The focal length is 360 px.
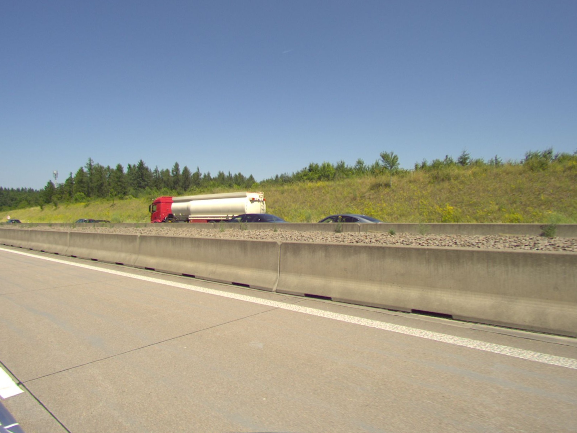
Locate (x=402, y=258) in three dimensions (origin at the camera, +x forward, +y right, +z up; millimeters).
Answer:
(5980, 1844, -662)

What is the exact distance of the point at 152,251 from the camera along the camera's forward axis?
34.9ft

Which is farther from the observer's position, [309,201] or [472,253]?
[309,201]

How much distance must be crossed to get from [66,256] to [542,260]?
16050 mm

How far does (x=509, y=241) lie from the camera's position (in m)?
6.58

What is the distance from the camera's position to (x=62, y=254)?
49.3 ft

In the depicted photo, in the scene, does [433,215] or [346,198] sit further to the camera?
[346,198]

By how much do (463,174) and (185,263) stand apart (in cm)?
2934

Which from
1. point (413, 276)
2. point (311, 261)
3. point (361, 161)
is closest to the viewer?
point (413, 276)

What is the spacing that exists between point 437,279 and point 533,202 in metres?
25.3

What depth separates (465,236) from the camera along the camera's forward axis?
25.2ft

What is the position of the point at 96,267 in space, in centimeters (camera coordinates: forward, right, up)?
(1173, -644, -166)

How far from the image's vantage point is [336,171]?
44314mm

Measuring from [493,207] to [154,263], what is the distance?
25459 millimetres

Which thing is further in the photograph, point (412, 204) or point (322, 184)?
point (322, 184)

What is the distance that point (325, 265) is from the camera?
267 inches

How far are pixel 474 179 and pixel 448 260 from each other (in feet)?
95.3

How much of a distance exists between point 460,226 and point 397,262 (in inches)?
113

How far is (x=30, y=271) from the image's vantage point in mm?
10476

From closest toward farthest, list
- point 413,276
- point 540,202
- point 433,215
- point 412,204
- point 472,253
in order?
1. point 472,253
2. point 413,276
3. point 540,202
4. point 433,215
5. point 412,204

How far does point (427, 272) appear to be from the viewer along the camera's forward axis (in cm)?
577

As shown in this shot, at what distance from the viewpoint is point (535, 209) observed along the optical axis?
25.6 metres

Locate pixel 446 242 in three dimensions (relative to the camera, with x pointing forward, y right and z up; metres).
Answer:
(7.07, 3.01, -0.48)
